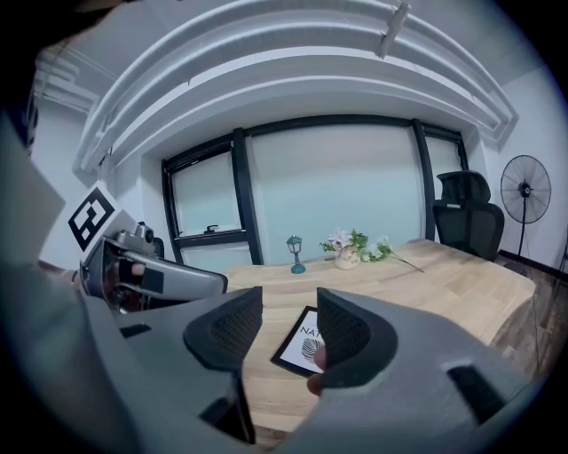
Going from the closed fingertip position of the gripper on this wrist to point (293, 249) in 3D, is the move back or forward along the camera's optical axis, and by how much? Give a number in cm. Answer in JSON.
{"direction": "forward", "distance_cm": 51.8}

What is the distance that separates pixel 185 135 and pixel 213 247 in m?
1.010

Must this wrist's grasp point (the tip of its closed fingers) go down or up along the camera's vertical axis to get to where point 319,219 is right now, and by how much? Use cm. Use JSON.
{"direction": "up", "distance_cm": 8.5}

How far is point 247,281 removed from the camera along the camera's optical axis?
24.04 inches

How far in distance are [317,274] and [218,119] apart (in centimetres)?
117.8

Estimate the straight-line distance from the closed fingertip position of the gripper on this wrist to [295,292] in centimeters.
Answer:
43.9

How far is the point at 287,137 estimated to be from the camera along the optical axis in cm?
101.1

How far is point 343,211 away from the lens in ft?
3.452

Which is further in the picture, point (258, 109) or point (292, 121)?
point (292, 121)

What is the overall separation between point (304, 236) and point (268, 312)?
30.36 inches

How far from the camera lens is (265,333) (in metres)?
0.304

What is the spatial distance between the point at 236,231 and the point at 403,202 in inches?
59.75

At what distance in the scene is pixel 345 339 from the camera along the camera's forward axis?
6.3 cm

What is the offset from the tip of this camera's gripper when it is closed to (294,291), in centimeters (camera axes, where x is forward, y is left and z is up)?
(38.4, -4.1, -21.4)

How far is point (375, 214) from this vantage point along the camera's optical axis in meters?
1.027

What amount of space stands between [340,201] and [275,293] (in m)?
0.868

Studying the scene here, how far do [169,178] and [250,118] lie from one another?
1.033 m

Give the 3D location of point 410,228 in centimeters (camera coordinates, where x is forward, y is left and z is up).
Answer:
(100.4, -119.4, -4.8)

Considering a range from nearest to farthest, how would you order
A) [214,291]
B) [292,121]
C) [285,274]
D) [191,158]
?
1. [214,291]
2. [285,274]
3. [292,121]
4. [191,158]

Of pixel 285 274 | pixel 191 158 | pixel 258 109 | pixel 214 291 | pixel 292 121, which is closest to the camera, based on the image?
pixel 214 291

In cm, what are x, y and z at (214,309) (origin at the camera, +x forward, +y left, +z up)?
(6.6, 4.3, -5.1)

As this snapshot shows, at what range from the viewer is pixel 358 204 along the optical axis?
1.032 m

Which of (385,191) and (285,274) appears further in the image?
(385,191)

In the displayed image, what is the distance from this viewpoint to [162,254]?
0.840 metres

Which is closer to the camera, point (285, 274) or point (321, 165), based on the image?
point (285, 274)

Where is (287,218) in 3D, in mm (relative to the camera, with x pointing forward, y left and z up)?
(1101, -20, 40)

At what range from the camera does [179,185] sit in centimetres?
113.5
